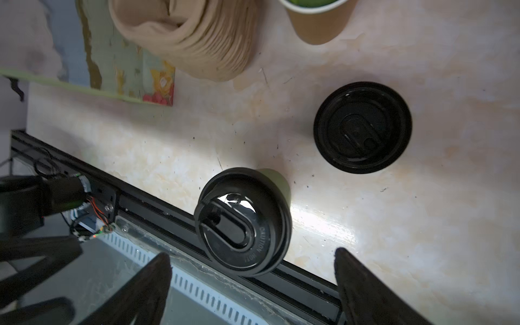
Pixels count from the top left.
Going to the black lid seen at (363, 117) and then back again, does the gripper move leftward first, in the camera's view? no
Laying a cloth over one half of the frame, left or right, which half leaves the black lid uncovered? left
